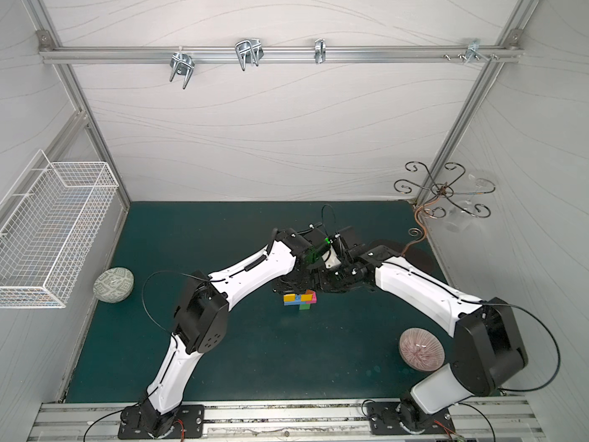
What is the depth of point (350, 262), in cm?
66.4
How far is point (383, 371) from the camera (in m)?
0.830
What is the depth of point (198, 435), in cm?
73.2
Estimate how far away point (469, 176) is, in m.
0.824
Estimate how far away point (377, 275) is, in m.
0.611
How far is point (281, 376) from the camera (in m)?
0.818
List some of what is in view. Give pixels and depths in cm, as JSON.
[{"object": "aluminium base rail", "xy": [501, 421], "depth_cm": 75.9}, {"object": "green patterned round bowl", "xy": [111, 285], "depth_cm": 97.8}, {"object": "pink patterned round bowl", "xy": [417, 345], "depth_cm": 84.7}, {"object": "green mat", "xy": [376, 343], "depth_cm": 86.5}, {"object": "copper curled hook stand", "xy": [437, 192], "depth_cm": 82.4}]
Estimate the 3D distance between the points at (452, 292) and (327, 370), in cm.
45.0
